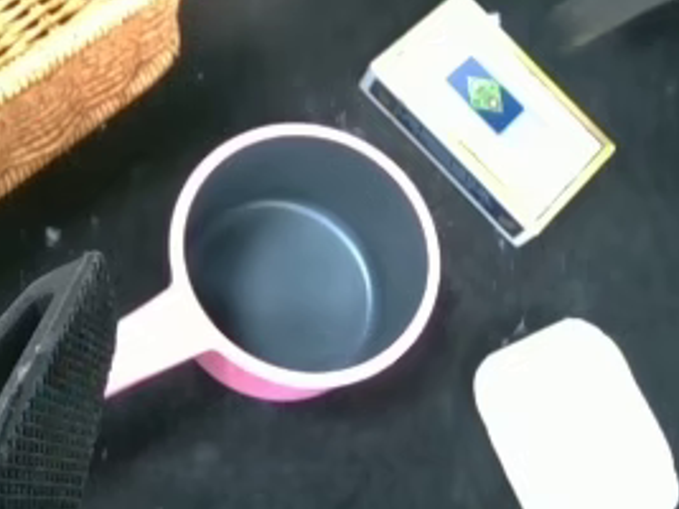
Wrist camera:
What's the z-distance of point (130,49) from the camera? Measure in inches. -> about 11.1 in
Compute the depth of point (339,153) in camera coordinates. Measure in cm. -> about 28.3 cm
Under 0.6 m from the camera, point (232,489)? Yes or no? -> yes
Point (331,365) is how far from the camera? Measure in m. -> about 0.302 m
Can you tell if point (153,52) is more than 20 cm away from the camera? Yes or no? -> yes
